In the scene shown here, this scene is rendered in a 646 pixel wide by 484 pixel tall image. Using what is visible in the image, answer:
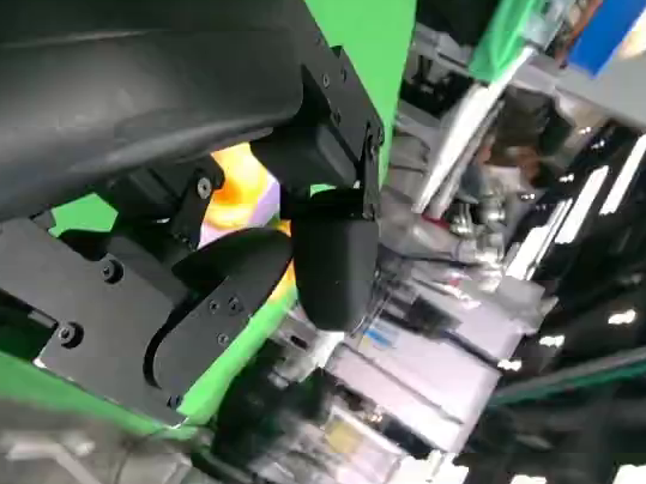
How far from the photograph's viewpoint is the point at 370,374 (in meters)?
4.67

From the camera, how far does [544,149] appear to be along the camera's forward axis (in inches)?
133.79

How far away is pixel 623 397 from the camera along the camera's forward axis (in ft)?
12.17

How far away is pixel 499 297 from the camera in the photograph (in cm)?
458.8

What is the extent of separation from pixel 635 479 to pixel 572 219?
8.044ft

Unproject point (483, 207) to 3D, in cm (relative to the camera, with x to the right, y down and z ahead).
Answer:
(118.9, -25.4, 352.6)

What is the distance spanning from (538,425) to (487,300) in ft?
4.09

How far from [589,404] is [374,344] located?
1907mm

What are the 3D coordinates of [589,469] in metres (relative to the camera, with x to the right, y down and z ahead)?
(2.057, 1.765, 3.649)

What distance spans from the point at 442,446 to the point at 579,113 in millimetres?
3268

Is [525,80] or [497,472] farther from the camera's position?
[497,472]

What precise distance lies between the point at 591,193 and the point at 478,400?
7.653 feet

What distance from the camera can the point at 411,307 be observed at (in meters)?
4.44

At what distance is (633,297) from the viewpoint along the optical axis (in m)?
4.13

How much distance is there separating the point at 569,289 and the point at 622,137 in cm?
157.4

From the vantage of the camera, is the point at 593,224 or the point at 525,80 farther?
the point at 593,224

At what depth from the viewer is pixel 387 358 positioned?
15.370 feet

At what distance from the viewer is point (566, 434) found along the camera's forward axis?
4.05m

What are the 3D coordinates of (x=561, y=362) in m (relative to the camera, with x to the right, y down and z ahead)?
(2.348, 1.192, 4.668)

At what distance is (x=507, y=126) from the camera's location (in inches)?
123.99

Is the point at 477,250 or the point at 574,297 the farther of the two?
the point at 574,297
